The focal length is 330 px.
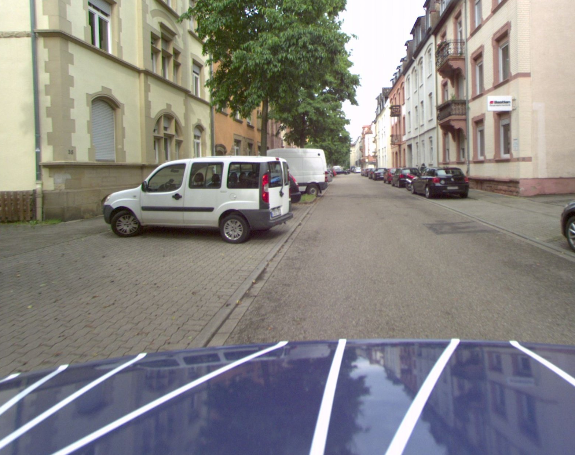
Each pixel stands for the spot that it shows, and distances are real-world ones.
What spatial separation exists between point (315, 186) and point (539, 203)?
10.7m

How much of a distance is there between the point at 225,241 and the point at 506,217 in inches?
302

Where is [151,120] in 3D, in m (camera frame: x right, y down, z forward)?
(-5.33, -4.37, 14.06)

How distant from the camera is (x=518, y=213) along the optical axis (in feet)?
30.7

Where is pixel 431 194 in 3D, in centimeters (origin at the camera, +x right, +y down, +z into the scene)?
(618, -135, 1339)

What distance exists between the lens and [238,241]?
7121mm

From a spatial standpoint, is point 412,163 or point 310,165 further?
point 412,163

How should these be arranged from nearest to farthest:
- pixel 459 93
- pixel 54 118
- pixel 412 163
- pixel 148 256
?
pixel 148 256 < pixel 54 118 < pixel 459 93 < pixel 412 163

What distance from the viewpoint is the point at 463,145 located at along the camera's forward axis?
17729 millimetres

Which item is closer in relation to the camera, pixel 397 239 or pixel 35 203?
pixel 397 239

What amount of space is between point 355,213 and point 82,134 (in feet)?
29.4

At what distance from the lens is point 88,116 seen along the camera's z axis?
11.3m

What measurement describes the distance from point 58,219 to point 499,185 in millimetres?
16010

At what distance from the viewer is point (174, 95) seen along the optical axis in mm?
15620

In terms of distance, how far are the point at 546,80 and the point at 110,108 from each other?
16.2m

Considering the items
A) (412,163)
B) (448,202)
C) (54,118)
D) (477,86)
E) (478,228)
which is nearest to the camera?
(478,228)

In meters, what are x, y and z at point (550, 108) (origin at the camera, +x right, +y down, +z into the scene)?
(10.24, -4.53, 10.95)

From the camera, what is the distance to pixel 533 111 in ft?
36.4

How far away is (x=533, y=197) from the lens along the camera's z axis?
38.4 ft

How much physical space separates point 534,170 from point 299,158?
10.9 m

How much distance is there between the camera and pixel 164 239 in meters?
8.58

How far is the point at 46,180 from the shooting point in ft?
34.7

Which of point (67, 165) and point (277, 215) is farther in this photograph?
point (67, 165)
